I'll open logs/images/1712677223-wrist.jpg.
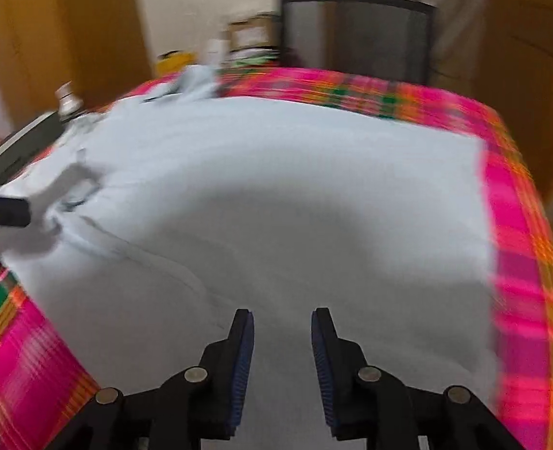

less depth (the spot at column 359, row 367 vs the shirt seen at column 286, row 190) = spot at column 359, row 367
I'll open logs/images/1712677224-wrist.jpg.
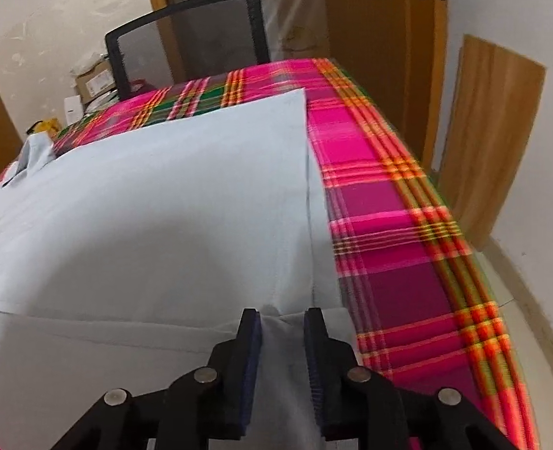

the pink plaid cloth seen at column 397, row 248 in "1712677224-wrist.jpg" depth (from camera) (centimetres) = 15.9
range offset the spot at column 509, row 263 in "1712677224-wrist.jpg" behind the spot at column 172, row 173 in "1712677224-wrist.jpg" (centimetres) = 52.0
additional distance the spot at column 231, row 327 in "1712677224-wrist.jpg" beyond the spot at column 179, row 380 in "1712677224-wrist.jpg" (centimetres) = 6.4
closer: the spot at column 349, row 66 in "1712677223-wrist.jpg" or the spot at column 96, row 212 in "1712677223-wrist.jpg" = spot at column 96, row 212 in "1712677223-wrist.jpg"
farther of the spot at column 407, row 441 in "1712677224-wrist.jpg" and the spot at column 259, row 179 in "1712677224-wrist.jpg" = spot at column 259, row 179 in "1712677224-wrist.jpg"
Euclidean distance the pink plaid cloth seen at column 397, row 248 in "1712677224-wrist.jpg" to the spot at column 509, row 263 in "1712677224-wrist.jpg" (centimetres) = 93.4
